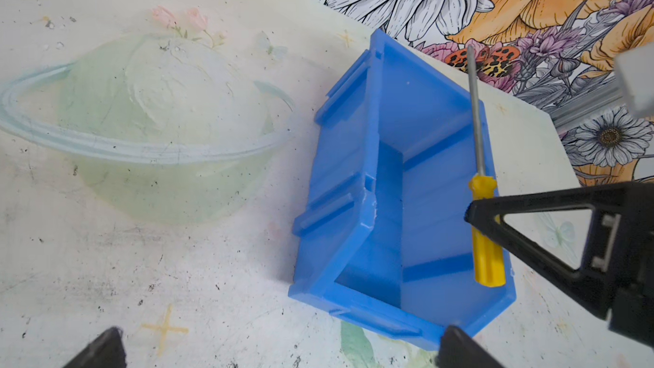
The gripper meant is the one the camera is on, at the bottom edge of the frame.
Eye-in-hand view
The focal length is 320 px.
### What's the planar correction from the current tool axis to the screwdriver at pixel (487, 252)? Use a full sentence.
To center the screwdriver at pixel (487, 252) on the tool axis, the gripper moves 13.9 centimeters right and 5.9 centimeters down.

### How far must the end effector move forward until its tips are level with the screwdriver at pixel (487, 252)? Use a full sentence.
The screwdriver at pixel (487, 252) lies ahead of the gripper tips, along the gripper axis, by 10.6 centimeters.

